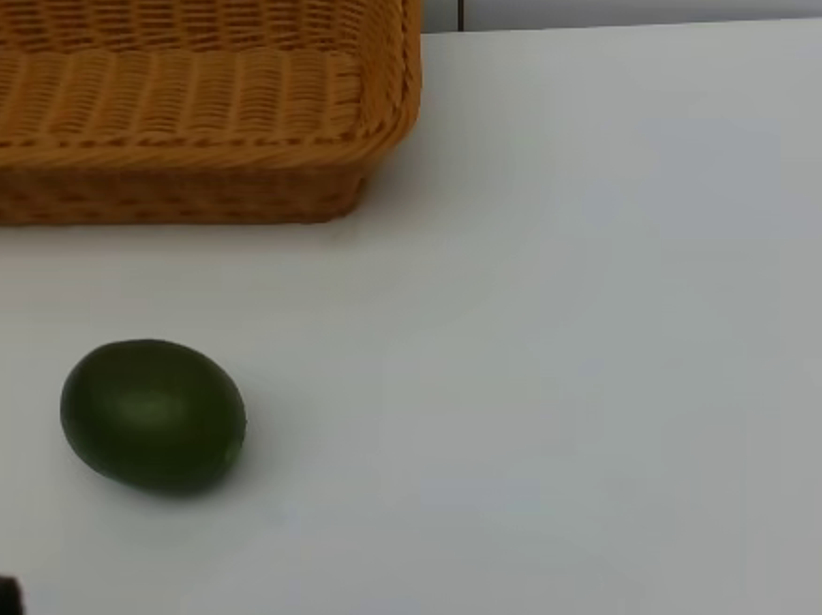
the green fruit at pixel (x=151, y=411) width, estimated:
2.8 in
